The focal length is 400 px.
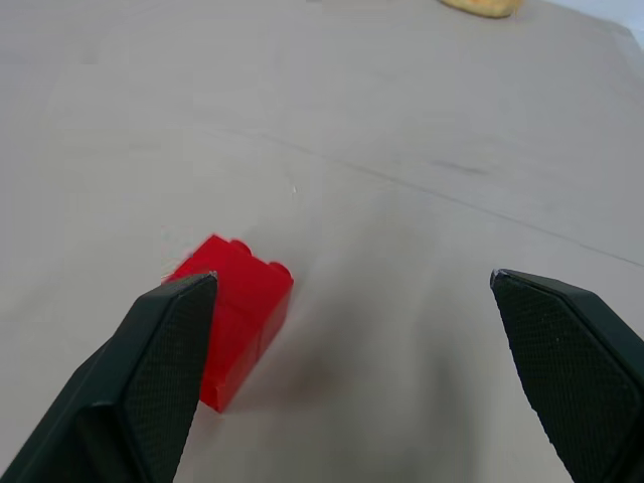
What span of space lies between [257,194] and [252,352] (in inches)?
3.56

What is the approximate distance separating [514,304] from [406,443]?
0.057 metres

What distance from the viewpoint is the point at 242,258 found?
0.119 metres

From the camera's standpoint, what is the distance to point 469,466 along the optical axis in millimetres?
114

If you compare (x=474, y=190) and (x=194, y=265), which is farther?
(x=474, y=190)

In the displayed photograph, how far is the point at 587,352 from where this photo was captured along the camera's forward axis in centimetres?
6.6

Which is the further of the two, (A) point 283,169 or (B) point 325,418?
(A) point 283,169

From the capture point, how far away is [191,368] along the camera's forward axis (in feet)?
0.262

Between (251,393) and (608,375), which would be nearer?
(608,375)

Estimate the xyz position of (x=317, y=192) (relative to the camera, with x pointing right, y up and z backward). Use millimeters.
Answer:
(0, 23, -191)

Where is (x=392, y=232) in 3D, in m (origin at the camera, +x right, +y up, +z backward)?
(0.035, 0.004, -0.181)

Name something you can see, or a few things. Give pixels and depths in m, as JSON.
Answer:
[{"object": "red cube", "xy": [236, 312], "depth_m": 0.106}]

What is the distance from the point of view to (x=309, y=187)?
0.192 meters

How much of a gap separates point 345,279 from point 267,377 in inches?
2.00

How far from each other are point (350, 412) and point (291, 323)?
35mm

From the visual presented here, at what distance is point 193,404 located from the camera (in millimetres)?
80

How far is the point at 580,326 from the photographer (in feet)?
0.224

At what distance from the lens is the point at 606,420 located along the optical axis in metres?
0.062
